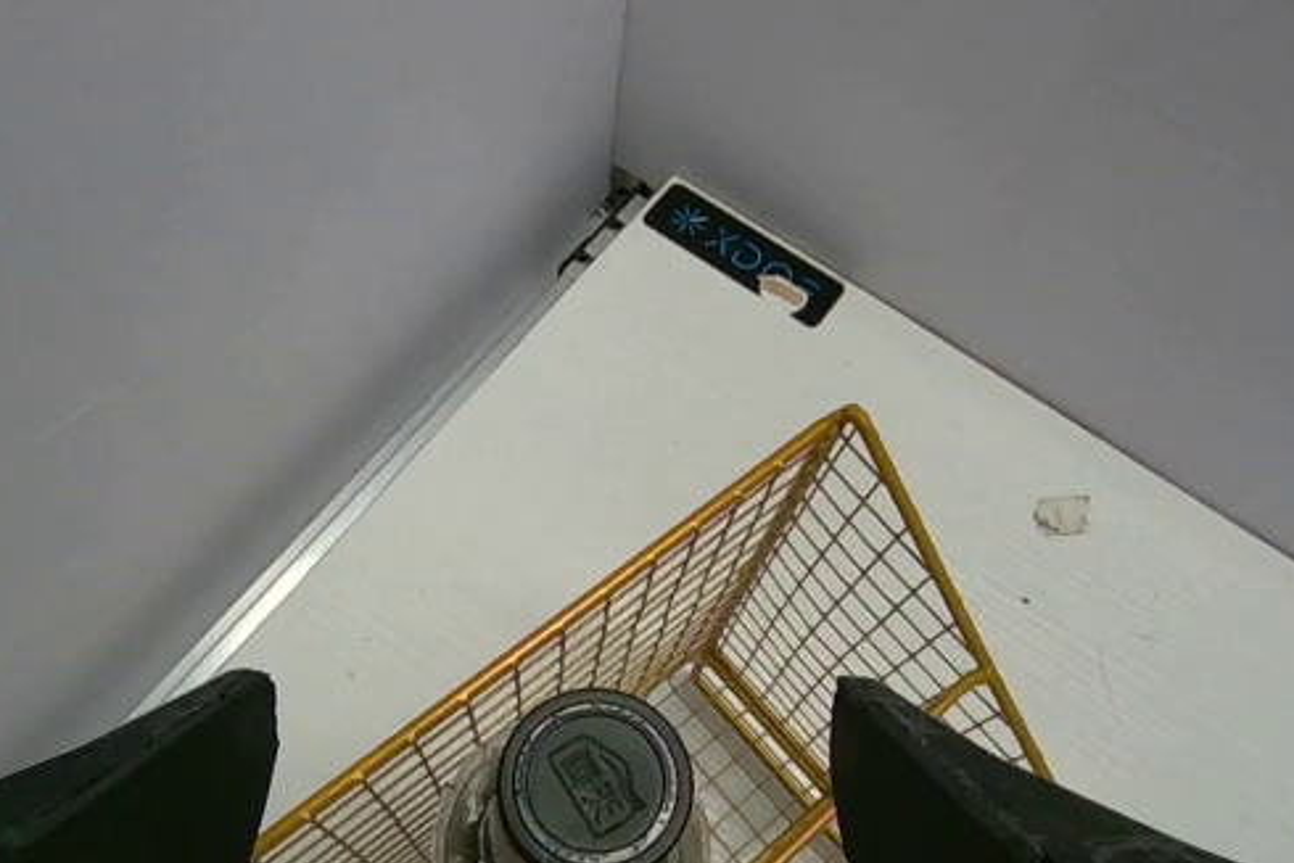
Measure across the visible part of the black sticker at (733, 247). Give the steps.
Physical size ≈ 11.2 cm
Edges: (656, 199), (830, 308)
Size in the image = √((830 - 656)² + (308 - 199)²) = 205 px
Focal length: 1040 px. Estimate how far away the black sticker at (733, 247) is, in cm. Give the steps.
Depth = focal length · physical size / size in the image = 1040 · 11.2 / 205 = 56.8 cm
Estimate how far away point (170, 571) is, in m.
0.452
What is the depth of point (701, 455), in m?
0.508
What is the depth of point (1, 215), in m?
0.273
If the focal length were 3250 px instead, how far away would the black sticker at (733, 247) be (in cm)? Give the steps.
Depth = focal length · physical size / size in the image = 3250 · 11.2 / 205 = 177.6 cm
